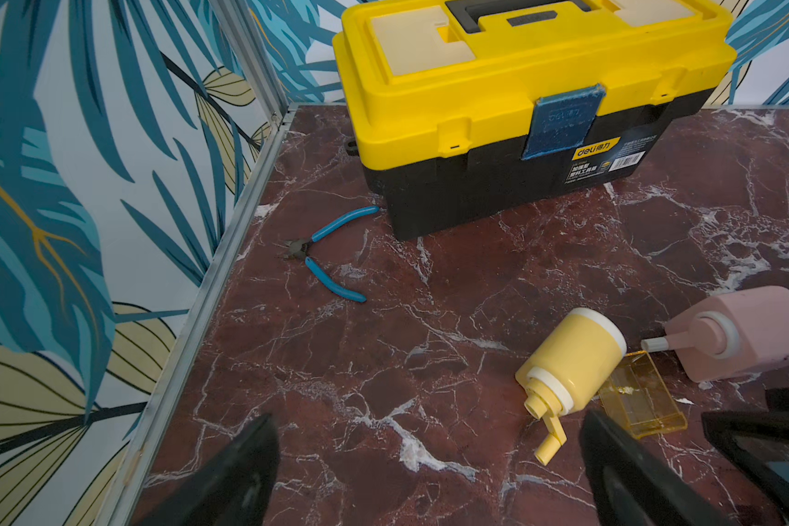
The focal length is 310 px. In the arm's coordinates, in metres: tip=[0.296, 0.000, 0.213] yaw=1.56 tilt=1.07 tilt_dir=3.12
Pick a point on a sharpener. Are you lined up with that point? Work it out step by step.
Sharpener: pixel (570, 361)
Where the gripper would land, going straight down: (425, 456)
Offset right in the image ≈ 0.102 m
Offset up in the image ≈ 0.051 m
Image right, in the arm's axes = (cos(yaw), sin(yaw)) = (cos(1.56), sin(1.56)) = (0.011, 1.000)
Image up, in the arm's axes = (-sin(yaw), cos(yaw)) = (-1.000, 0.011)
Move = offset right × image right + offset up × image up = 0.102 × (0.011, 1.000) + 0.051 × (-1.000, 0.011) = (-0.050, 0.103) m
Target = tip + move = (0.296, 0.000) + (-0.050, 0.103) = (0.246, 0.103) m
Length of the move = √((-0.050)² + 0.103²) = 0.114 m
Lined up (within 0.02 m)? 0.114 ≥ 0.02, so no
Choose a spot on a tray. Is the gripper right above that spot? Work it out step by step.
Tray: pixel (644, 394)
Where the gripper would land, going straight down: (425, 456)
Offset right in the image ≈ 0.203 m
Offset up in the image ≈ 0.045 m
Image right, in the arm's axes = (cos(yaw), sin(yaw)) = (cos(1.56), sin(1.56)) = (0.011, 1.000)
Image up, in the arm's axes = (-sin(yaw), cos(yaw)) = (-1.000, 0.011)
Move = offset right × image right + offset up × image up = 0.203 × (0.011, 1.000) + 0.045 × (-1.000, 0.011) = (-0.043, 0.203) m
Target = tip + move = (0.296, 0.000) + (-0.043, 0.203) = (0.253, 0.203) m
Length of the move = √((-0.043)² + 0.203²) = 0.208 m
Lined up (within 0.02 m)? 0.208 ≥ 0.02, so no
